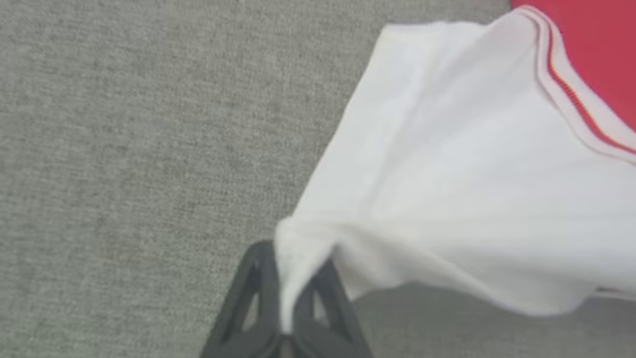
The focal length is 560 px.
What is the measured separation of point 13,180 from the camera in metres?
0.147

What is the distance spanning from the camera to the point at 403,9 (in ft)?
0.676

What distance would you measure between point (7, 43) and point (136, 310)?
0.095 m

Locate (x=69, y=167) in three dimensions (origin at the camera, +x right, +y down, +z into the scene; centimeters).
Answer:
(-6.9, -0.3, 15.2)

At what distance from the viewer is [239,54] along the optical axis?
182 mm

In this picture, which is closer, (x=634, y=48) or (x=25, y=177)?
(x=25, y=177)

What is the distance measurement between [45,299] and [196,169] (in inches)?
2.07

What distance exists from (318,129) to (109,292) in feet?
0.253

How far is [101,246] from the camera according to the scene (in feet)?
0.471

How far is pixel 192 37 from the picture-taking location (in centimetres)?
18.2

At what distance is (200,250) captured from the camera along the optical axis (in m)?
0.148

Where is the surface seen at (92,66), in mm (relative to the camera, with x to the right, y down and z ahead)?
(-69, -34, 170)

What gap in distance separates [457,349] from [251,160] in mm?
79

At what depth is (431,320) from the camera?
15.1cm

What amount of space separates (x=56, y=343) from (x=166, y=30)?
0.339ft

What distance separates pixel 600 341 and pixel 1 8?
21.0cm

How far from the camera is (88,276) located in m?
0.139

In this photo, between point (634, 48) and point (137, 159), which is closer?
point (137, 159)

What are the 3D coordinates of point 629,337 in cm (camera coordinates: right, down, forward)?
(9.1, 4.6, 15.9)

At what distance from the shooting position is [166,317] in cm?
13.8
